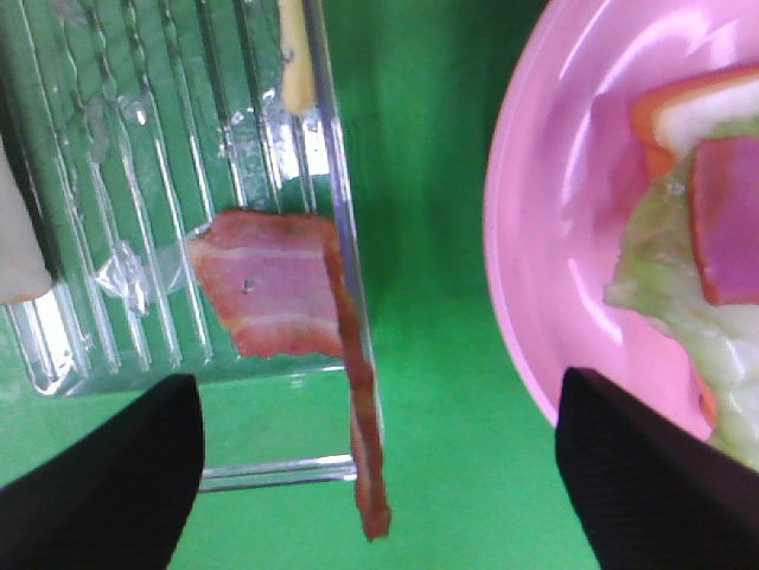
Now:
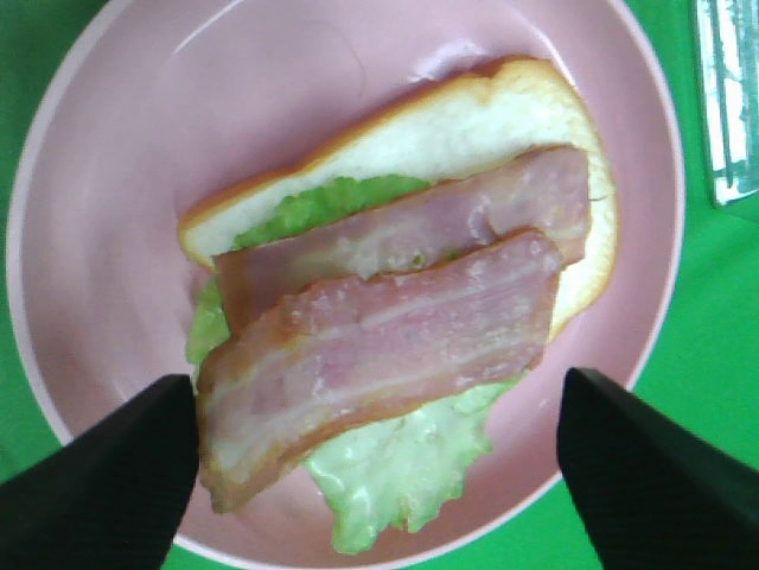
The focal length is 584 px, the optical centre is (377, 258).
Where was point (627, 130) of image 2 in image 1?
out of view
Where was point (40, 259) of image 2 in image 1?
[521, 108]
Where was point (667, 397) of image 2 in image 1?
out of view
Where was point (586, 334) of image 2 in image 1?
out of view
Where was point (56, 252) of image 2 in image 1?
[530, 106]
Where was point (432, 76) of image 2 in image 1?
out of view
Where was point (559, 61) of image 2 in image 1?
out of view
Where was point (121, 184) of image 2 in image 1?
[597, 52]
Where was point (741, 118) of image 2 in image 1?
out of view
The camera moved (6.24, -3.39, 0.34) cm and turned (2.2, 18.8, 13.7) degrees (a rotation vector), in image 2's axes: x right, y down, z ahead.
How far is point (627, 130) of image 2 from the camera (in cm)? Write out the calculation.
Same point in image 1: out of view, so can't triangulate
Depth: about 20.2 cm
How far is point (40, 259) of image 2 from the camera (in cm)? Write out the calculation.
Same point in image 1: (521, 108)
Lens distortion: small
Corrected for the turn = (521, 108) rotated by (-2.2, -18.8, -13.7) degrees = (292, 127)
Shift in x = 292 - 40 = 252 px
Pixels from centre = 292 - 377 = -85 px
Depth = (focal length * move right - pixels from centre * move ahead) / shift = (584 * 6.24 - (-85) * 0.34) / 252 = (3644.16 - (-28.9)) / 252 = 3673.06 / 252 = 14.6 cm
